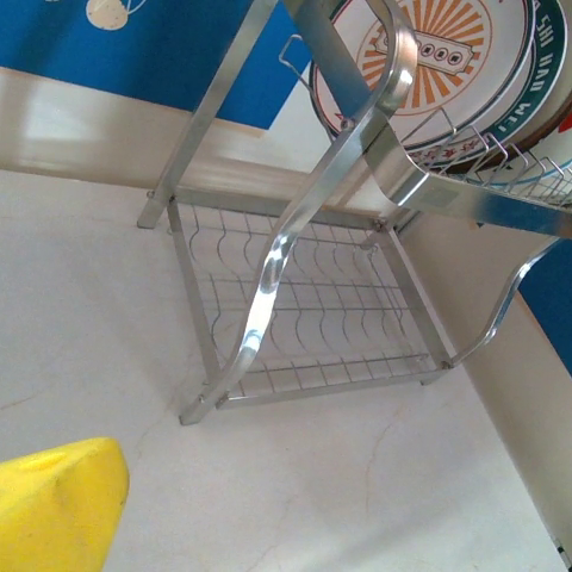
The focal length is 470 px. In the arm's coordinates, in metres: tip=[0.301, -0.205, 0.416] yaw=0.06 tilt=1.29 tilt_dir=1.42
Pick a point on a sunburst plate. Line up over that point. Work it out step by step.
Sunburst plate: pixel (446, 49)
Going straight down, the gripper lands: below the image
Error right in the image ≈ 0.081 m
Error up in the image ≈ 0.337 m
Image right, in the arm's axes = (cos(yaw), sin(yaw)) = (cos(0.06), sin(0.06)) = (0.998, 0.060)
Image up, in the arm's axes = (-sin(yaw), cos(yaw)) = (-0.060, 0.998)
Move = error right × image right + error up × image up = 0.081 × (0.998, 0.060) + 0.337 × (-0.060, 0.998) = (0.061, 0.341) m
Target = tip + move = (0.301, -0.205) + (0.061, 0.341) = (0.362, 0.136) m
Distance to move = √(0.061² + 0.341²) = 0.346 m
Lined up before moving (within 0.02 m)? 0.346 ≥ 0.02, so no
